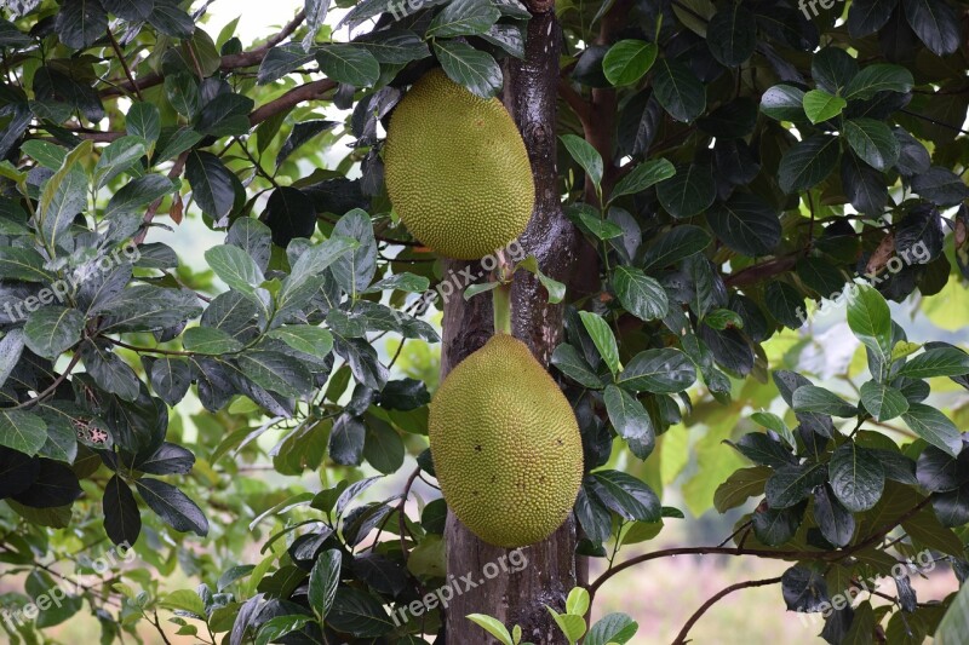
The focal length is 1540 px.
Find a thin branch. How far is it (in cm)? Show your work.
Location: (758, 553)
Edges: (589, 587), (928, 502)
Span in pixels = sqrt((928 - 589)^2 + (587 - 502)^2) = 349 px
Actual span ≈ 64.6 cm
Distance from the camera = focal length * actual span / span in pixels = 1540 * 64.6 / 349 = 285.1 cm
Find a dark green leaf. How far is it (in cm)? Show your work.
Location: (746, 224)
Edges: (710, 208), (779, 241)
Span in pixels = sqrt((779 - 710)^2 + (241 - 208)^2) = 76 px
Actual span ≈ 14.2 cm
Distance from the camera = focal length * actual span / span in pixels = 1540 * 14.2 / 76 = 287.7 cm
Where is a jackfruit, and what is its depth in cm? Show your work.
Location: (506, 445)
Edges: (489, 341), (523, 545)
Span in pixels = sqrt((523 - 489)^2 + (545 - 341)^2) = 207 px
Actual span ≈ 32.0 cm
Distance from the camera = focal length * actual span / span in pixels = 1540 * 32.0 / 207 = 238.1 cm
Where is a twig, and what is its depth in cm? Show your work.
Location: (715, 600)
Edges: (674, 640), (779, 577)
Span in pixels = sqrt((779 - 674)^2 + (640 - 577)^2) = 122 px
Actual span ≈ 22.4 cm
Distance from the camera = focal length * actual span / span in pixels = 1540 * 22.4 / 122 = 282.8 cm
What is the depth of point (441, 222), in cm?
242.1
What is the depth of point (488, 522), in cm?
238.7
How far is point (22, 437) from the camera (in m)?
2.190
